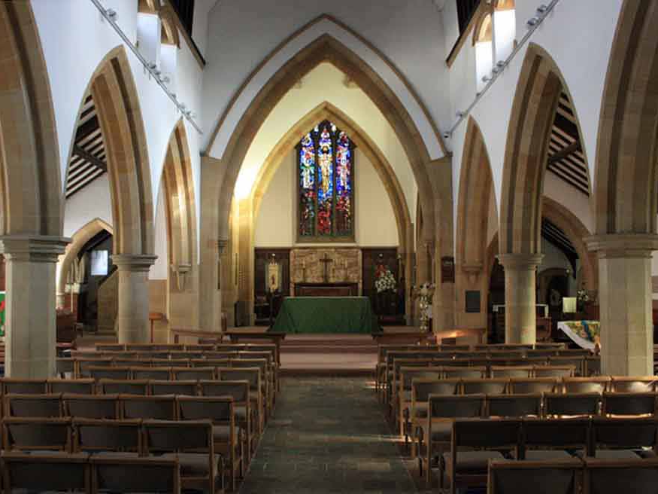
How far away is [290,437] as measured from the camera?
790cm

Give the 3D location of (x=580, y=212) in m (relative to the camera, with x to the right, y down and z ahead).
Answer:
(7.33, -1.00, 20.97)

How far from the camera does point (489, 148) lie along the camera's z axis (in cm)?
1438

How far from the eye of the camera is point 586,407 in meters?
5.73

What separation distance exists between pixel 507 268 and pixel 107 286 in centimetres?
1682

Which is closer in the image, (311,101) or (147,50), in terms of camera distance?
(147,50)

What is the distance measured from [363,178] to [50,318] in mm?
19884

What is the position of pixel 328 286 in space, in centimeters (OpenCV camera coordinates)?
(-3, 144, 2611)

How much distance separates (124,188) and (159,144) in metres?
1.63

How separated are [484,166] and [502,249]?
153 inches

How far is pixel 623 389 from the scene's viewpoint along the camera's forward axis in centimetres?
665

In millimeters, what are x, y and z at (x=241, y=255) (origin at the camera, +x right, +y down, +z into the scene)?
(-3062, 301, 24890)

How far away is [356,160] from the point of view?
89.8 ft

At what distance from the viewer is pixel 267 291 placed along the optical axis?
85.7 feet

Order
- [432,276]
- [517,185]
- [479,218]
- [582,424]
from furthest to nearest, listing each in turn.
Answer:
1. [432,276]
2. [479,218]
3. [517,185]
4. [582,424]

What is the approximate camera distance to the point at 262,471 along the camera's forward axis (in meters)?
6.43

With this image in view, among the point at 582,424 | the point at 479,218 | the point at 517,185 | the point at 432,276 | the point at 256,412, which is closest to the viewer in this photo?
the point at 582,424

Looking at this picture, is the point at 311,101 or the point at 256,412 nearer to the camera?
the point at 256,412

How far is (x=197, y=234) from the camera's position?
17.9 m

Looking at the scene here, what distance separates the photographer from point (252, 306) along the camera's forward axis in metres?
24.8

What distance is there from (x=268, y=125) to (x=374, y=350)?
382 inches

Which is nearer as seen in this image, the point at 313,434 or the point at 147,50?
the point at 313,434

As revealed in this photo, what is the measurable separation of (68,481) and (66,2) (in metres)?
6.90
